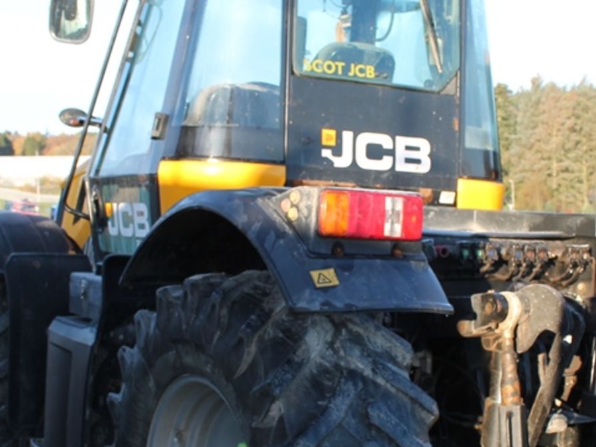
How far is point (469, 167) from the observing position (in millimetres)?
4556

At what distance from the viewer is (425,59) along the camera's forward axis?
4475 millimetres

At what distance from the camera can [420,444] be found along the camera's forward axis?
280 centimetres

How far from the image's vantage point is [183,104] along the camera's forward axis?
4.23 meters

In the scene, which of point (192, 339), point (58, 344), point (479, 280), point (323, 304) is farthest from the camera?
point (58, 344)

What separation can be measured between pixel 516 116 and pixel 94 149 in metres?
34.8

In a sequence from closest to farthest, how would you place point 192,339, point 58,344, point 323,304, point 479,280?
point 323,304, point 192,339, point 479,280, point 58,344

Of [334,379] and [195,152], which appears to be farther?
[195,152]

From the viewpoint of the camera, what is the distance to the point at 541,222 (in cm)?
392

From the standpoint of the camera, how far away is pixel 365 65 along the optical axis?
4.28 metres

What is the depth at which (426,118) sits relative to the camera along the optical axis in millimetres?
4431

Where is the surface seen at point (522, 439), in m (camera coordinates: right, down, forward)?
(0.68, 0.65, 3.17)

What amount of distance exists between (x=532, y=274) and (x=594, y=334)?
18.4 inches

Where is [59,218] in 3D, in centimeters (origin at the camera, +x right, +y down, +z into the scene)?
(-127, -2, 576)

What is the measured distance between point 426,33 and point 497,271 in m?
1.19

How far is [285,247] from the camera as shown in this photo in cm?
292

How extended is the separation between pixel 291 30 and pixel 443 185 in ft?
3.04

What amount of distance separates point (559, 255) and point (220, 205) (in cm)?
138

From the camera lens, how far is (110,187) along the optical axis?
4.84 m

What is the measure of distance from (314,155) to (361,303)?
4.75 feet

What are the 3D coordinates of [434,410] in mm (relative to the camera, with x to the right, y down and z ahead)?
(370, 508, 2864)

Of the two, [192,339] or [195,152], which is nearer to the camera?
[192,339]
